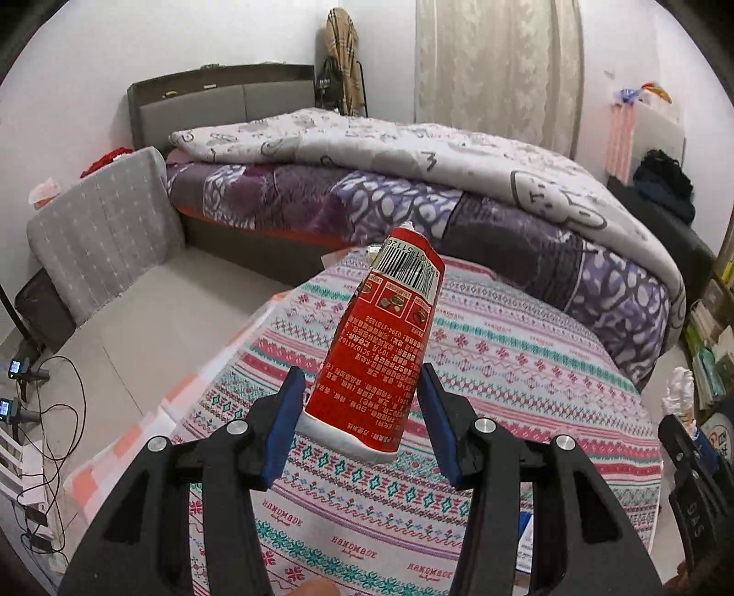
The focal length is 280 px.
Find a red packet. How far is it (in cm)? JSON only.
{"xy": [358, 406], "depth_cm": 9.4}
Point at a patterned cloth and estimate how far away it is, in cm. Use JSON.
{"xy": [373, 528], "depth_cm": 18.8}
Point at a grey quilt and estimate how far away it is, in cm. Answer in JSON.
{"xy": [131, 218], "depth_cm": 82.4}
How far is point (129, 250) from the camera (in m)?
0.864
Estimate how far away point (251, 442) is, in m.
0.070
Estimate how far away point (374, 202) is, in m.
0.549
